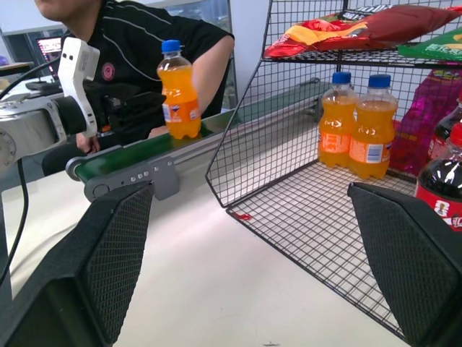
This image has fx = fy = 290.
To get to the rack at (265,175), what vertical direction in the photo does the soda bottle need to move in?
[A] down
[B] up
[A] down
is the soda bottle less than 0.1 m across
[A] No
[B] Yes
[B] Yes
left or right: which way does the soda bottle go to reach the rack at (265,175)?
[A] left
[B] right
[A] left
